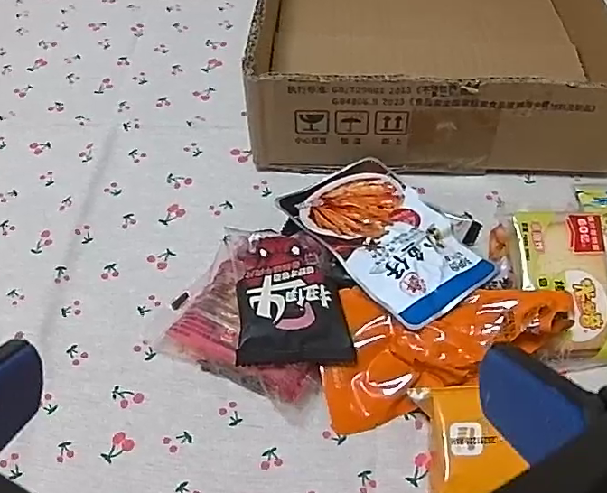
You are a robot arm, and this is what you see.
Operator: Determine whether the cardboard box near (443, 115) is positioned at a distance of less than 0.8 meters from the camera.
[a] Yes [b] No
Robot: [a] Yes
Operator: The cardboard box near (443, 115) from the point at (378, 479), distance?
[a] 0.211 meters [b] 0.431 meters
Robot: [a] 0.211 meters
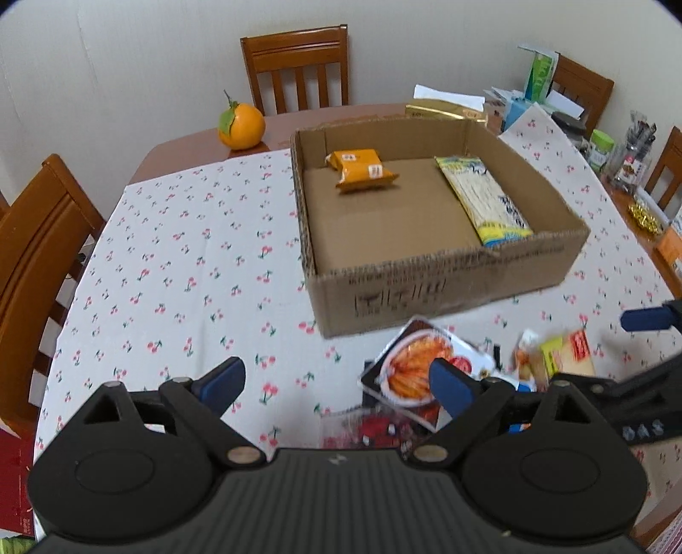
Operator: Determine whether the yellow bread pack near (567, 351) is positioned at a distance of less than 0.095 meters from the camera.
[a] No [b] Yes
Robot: [a] No
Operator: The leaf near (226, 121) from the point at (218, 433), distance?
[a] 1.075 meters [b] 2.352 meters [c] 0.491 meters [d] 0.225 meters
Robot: [c] 0.491 meters
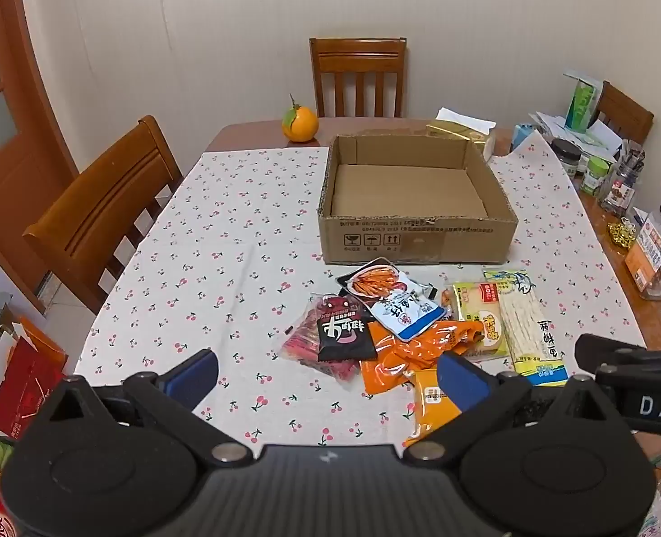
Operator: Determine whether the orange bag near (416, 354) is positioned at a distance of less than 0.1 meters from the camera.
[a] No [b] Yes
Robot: [a] No
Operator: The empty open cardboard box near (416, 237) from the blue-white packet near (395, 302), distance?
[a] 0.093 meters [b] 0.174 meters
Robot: [a] 0.093 meters
